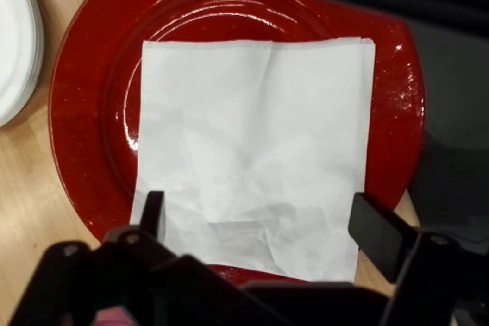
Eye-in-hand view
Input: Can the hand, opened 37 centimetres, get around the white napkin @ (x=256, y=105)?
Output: Yes
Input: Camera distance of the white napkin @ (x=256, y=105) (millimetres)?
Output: About 247 millimetres
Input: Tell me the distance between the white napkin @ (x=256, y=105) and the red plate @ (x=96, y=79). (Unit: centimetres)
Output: About 12.3 centimetres
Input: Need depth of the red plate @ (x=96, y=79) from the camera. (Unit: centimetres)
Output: About 26.0 centimetres
